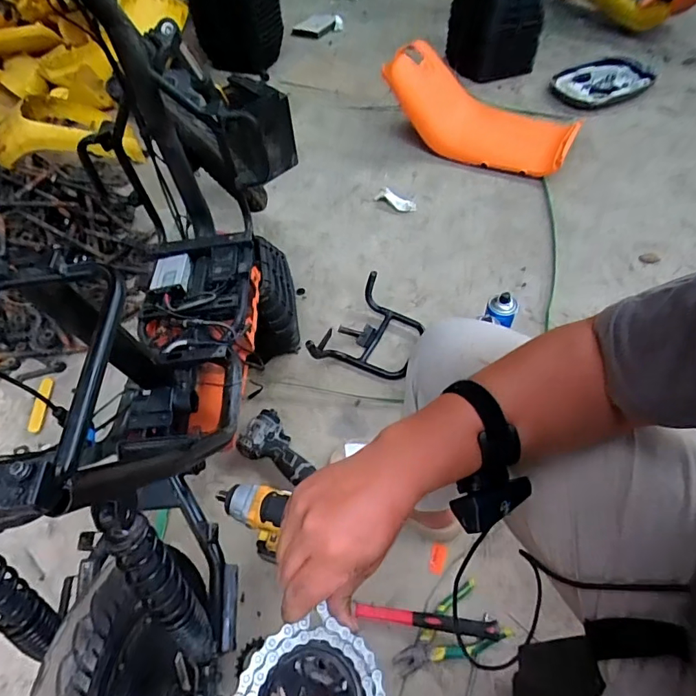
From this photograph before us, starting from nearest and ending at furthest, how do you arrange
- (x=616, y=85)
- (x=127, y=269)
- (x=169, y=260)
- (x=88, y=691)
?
(x=88, y=691)
(x=169, y=260)
(x=127, y=269)
(x=616, y=85)

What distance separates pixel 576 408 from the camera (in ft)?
1.273

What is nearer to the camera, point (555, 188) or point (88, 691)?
point (88, 691)

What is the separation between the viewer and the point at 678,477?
41.0cm

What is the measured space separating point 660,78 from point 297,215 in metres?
1.355

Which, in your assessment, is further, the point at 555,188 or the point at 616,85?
the point at 616,85

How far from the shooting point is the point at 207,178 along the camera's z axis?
1318 mm

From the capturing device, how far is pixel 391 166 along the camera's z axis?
143.3 centimetres

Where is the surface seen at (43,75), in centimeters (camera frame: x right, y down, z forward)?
(-109.4, -98.0, 169.1)

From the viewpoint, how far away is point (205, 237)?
3.237 feet

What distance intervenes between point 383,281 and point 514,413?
34.83 inches

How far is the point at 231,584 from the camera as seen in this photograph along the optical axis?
653 millimetres

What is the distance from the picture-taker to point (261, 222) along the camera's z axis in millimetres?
1364

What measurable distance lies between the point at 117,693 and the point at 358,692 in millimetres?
361

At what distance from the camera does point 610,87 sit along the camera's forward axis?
5.378 ft

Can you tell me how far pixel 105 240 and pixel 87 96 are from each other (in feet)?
1.826

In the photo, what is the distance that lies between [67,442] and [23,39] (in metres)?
1.876

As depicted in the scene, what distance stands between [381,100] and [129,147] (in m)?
0.821

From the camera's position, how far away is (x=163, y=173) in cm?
90.9

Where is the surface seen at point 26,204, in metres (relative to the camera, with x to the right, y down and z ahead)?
(-0.874, -0.389, 1.275)

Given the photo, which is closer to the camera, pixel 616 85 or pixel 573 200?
pixel 573 200

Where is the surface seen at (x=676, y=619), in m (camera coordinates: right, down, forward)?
(0.269, 0.223, 0.391)

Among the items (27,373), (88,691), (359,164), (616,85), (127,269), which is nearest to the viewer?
(88,691)
